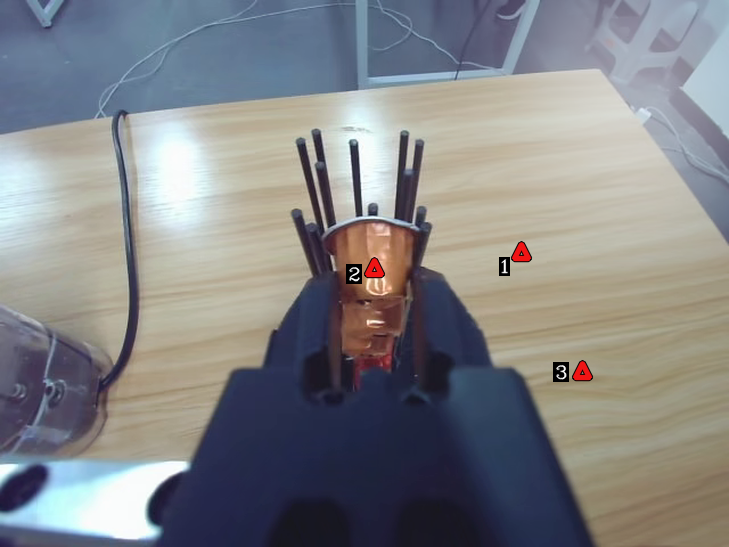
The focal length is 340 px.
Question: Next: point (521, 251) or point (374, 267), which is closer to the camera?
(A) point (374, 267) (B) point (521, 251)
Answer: A

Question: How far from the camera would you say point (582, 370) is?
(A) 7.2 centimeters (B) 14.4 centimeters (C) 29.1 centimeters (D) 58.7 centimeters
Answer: C

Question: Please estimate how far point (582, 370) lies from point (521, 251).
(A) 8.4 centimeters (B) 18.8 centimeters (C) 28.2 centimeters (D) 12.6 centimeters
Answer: D

